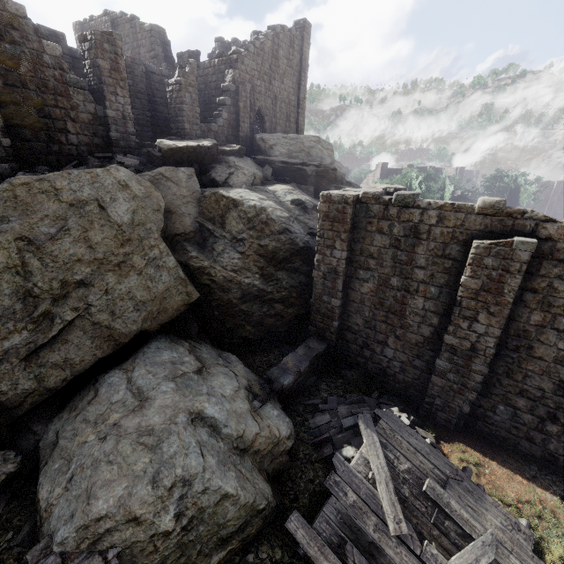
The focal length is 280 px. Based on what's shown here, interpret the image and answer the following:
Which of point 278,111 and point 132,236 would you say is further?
point 278,111

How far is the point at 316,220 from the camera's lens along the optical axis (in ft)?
53.4

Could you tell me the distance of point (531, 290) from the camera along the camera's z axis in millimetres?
7770

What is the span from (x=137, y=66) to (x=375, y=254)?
67.6ft

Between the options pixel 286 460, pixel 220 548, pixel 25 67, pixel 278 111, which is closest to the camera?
pixel 220 548

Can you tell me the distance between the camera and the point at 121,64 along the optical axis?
13562 millimetres

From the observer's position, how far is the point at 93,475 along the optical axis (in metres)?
6.01

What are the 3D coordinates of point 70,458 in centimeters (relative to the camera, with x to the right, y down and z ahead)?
(-505, 421, 672)

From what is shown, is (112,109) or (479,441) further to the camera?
(112,109)

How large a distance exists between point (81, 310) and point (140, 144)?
427 inches

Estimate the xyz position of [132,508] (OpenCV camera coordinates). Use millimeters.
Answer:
(-2872, 4346, 5422)

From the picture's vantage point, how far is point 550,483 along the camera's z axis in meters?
8.29

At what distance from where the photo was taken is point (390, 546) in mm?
6090

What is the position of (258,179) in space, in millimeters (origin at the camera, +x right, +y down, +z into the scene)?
(-1473, -6473, 17781)

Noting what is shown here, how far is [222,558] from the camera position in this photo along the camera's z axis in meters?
5.85

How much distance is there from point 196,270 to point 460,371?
33.7 feet

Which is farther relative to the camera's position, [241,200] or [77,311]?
[241,200]

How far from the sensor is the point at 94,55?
1277cm

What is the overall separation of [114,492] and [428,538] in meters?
6.84

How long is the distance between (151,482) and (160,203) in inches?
368

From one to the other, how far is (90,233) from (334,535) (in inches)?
429

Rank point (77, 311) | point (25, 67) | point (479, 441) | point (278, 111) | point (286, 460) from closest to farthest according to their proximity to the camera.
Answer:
1. point (286, 460)
2. point (77, 311)
3. point (479, 441)
4. point (25, 67)
5. point (278, 111)

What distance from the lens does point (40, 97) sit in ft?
38.1
